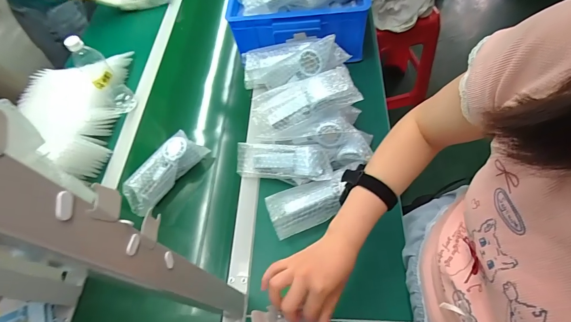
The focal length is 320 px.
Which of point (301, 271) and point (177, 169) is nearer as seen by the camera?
point (301, 271)

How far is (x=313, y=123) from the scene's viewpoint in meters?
0.639

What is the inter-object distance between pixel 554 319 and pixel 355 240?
0.695 feet

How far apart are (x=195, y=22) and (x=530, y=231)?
1.241 meters

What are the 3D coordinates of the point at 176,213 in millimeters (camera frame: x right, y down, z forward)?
(-280, 135, 805)

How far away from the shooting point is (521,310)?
236mm

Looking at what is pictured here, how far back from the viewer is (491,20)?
2.021 m

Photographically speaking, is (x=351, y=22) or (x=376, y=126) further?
(x=376, y=126)

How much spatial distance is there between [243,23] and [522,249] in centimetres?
71.0

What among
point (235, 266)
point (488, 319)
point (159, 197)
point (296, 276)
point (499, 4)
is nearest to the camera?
point (488, 319)

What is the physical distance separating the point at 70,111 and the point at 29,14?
56.8 cm

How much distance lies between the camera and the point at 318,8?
0.753 meters

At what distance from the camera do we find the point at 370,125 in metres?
1.051

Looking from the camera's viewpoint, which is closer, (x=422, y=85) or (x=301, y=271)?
(x=301, y=271)

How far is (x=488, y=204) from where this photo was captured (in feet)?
0.877

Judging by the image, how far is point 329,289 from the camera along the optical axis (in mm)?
368

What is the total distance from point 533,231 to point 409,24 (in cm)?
110.9

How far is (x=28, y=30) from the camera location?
1109 mm

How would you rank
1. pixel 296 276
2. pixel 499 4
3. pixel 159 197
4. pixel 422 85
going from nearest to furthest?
pixel 296 276, pixel 159 197, pixel 422 85, pixel 499 4

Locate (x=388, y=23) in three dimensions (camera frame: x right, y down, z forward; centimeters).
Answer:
(37.5, -50.1, 115.1)

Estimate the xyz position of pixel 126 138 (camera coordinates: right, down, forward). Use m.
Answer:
(-0.447, -0.064, 0.889)

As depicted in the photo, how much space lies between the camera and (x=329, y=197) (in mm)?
604

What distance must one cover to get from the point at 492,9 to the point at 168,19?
6.644 ft
